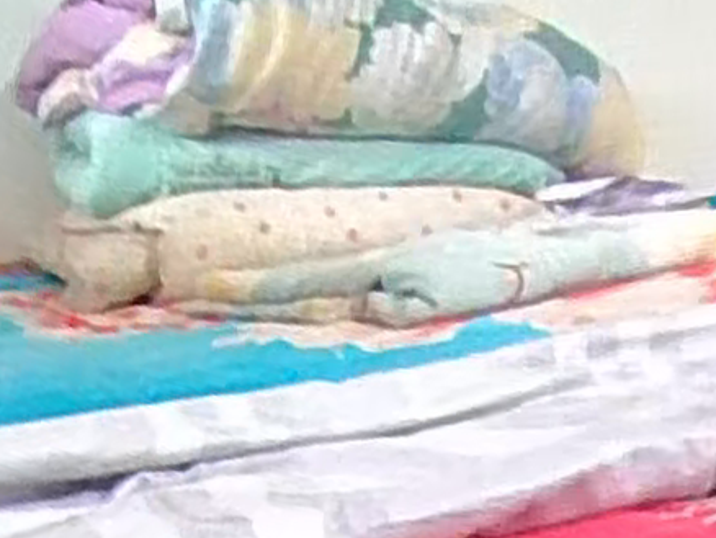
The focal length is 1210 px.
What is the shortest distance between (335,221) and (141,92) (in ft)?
1.039

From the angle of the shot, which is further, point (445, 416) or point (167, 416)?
point (445, 416)

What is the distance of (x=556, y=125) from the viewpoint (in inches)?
68.43

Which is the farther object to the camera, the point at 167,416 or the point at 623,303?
the point at 623,303

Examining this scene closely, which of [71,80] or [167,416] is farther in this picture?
[71,80]

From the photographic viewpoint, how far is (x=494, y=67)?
5.678 ft

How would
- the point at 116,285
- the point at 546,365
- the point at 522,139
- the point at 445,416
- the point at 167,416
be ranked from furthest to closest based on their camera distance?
the point at 522,139 → the point at 116,285 → the point at 546,365 → the point at 445,416 → the point at 167,416

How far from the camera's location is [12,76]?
1.815 m

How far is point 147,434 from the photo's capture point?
1.765 ft

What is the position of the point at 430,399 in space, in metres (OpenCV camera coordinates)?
(0.040, 0.071, 0.667)

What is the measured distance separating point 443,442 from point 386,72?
3.810 feet

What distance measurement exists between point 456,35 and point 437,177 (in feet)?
0.668

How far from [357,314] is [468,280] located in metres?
0.120

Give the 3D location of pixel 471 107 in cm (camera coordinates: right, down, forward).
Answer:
(16.2, -23.2, 174.0)

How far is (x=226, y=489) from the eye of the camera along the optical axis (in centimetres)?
48.5

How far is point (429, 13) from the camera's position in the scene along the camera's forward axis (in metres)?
1.732

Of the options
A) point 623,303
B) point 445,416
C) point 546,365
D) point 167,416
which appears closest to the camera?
point 167,416

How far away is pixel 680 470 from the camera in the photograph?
482 millimetres

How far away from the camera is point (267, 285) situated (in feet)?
4.381

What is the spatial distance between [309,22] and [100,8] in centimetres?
29.6

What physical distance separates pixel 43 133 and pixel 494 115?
703 mm

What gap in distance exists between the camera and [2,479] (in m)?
0.479

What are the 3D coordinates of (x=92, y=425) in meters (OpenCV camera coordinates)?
(-0.115, 0.068, 0.523)
